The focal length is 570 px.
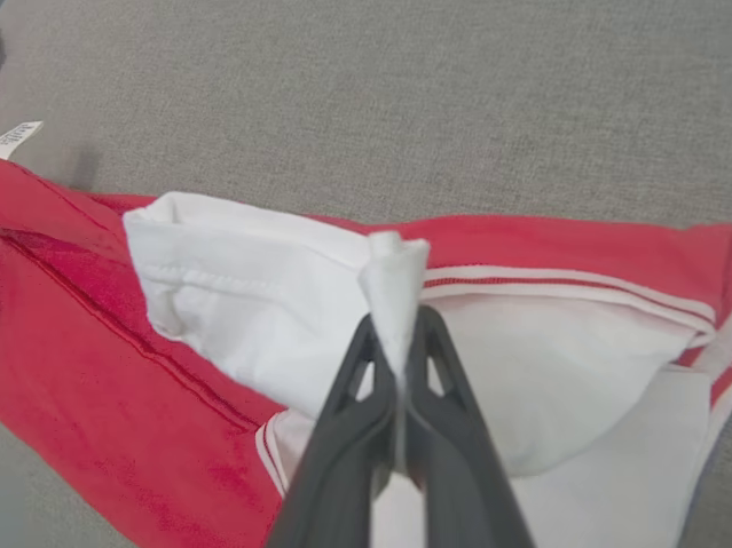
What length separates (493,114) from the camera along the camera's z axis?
0.213m

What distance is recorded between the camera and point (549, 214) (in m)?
0.187

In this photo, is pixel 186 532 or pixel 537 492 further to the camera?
pixel 186 532

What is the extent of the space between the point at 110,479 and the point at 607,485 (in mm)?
210

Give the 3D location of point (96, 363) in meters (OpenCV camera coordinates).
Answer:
(-0.132, 0.044, 0.282)

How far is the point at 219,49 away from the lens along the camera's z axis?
12.59 inches

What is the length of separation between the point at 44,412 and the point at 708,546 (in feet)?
0.980

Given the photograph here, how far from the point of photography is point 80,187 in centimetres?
34.7

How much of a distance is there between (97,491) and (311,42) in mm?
235

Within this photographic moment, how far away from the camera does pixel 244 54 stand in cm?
30.6

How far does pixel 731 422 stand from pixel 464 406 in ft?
0.363

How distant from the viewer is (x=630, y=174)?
0.179 metres

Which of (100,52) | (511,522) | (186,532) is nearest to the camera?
(511,522)

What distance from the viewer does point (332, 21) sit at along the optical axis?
0.279 meters

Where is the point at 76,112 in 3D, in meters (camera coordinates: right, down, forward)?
(-0.194, -0.108, 0.385)

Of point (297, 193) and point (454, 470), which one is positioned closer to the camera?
point (454, 470)

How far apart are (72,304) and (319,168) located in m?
0.159

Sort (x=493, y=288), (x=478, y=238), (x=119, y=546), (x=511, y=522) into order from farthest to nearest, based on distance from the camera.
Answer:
(x=119, y=546) > (x=478, y=238) > (x=493, y=288) > (x=511, y=522)

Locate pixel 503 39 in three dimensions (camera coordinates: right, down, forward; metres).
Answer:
(0.055, -0.094, 0.223)

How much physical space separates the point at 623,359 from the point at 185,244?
4.46 inches

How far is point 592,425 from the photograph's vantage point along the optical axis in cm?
13.8

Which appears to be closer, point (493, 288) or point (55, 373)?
point (493, 288)

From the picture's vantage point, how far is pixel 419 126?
229 millimetres
